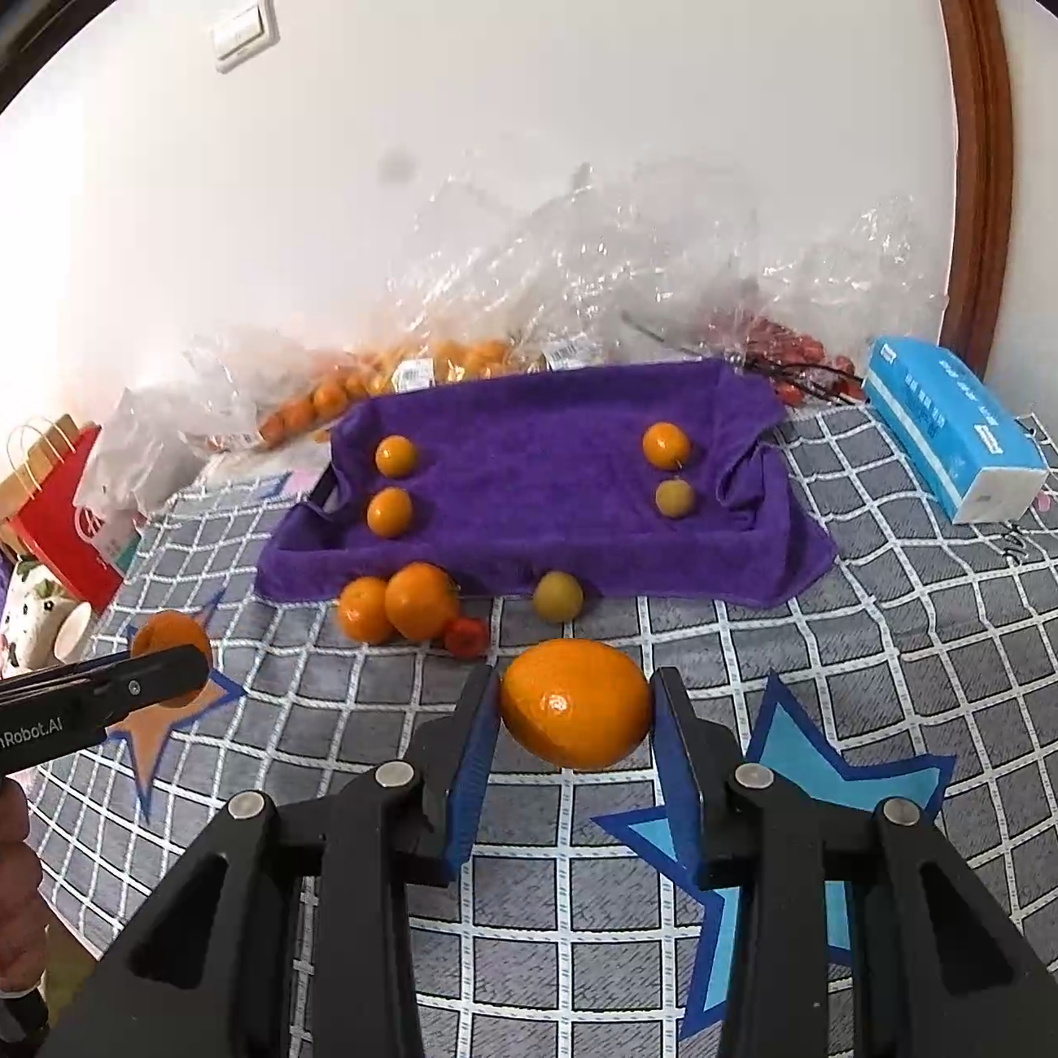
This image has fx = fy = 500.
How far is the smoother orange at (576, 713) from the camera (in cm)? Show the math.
Actual span: about 3.0 cm
Endpoints: (576, 639), (576, 771)
Apparent span = 771 - 639 = 132 px
Distance = focal length * actual span / apparent span = 500 * 3.0 / 132 = 11.4 cm
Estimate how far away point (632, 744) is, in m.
0.107
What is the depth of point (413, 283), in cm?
42.8
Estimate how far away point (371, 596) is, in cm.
27.6
